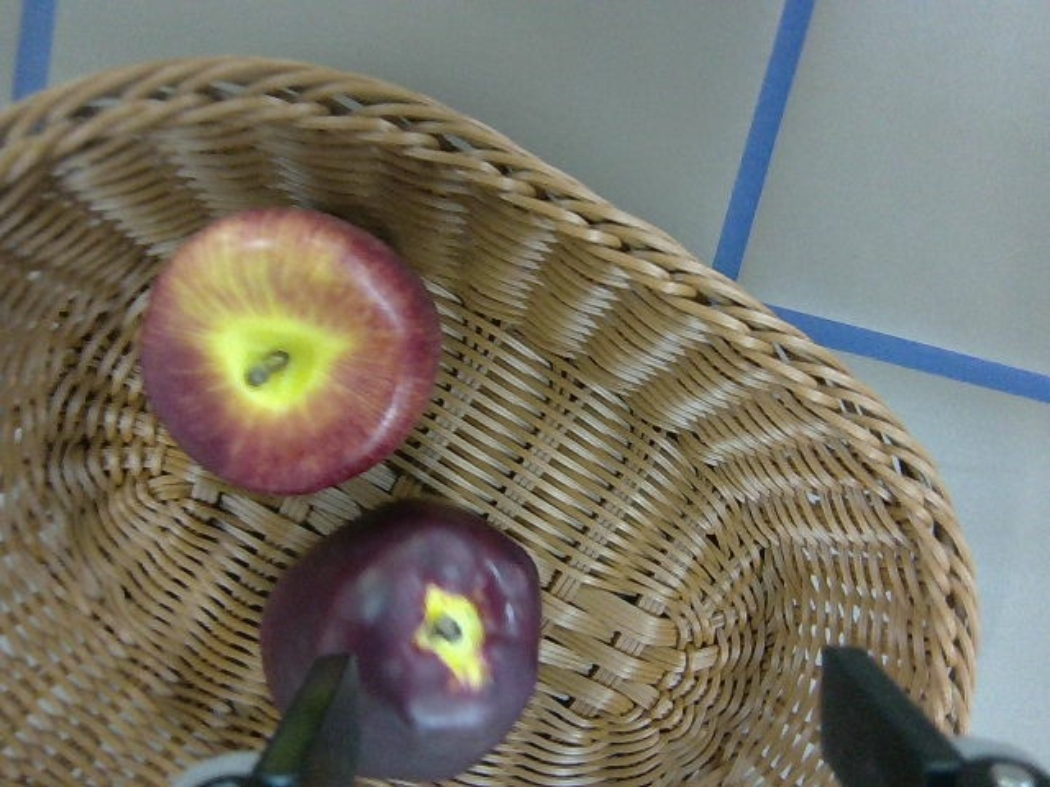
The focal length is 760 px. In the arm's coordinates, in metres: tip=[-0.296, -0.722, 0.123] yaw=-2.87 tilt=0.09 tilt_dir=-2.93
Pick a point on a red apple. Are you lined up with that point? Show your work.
Red apple: pixel (289, 340)
Spot straight below the gripper: (534, 525)
Error right in the image ~ -0.064 m
Error up in the image ~ 0.069 m
Image right, in the arm's axes = (cos(yaw), sin(yaw)) = (cos(-2.87), sin(-2.87)) = (-0.963, -0.268)
Image up, in the arm's axes = (-sin(yaw), cos(yaw)) = (0.268, -0.963)
Move = error right * image right + error up * image up = -0.064 * (-0.963, -0.268) + 0.069 * (0.268, -0.963) = (0.080, -0.049) m
Target = tip + move = (-0.296, -0.722) + (0.080, -0.049) = (-0.216, -0.771) m
Length of the move = sqrt(0.080**2 + (-0.049)**2) = 0.094 m
Lined up (within 0.02 m)? 0.094 >= 0.02, so no
